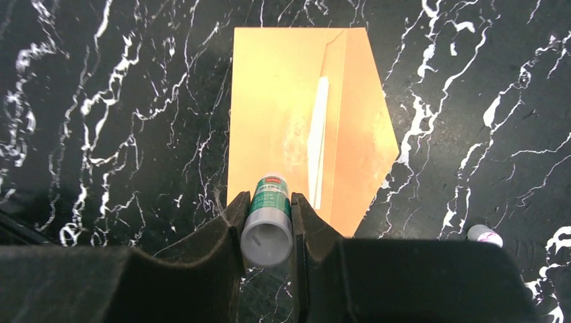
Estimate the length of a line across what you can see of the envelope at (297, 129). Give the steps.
Actual span: about 16.1 cm
Opposite edges: (229, 127), (394, 134)
Span in the image = sqrt((394 - 229)^2 + (134 - 127)^2) = 165 px
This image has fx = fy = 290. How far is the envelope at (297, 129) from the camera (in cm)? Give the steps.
Depth = focal length * actual span / span in the image = 290 * 16.1 / 165 = 28.3 cm
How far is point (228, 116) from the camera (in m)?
0.307
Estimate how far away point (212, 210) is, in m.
0.324
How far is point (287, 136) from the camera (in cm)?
29.2
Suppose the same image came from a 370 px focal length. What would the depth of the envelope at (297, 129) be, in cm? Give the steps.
Depth = focal length * actual span / span in the image = 370 * 16.1 / 165 = 36.1 cm
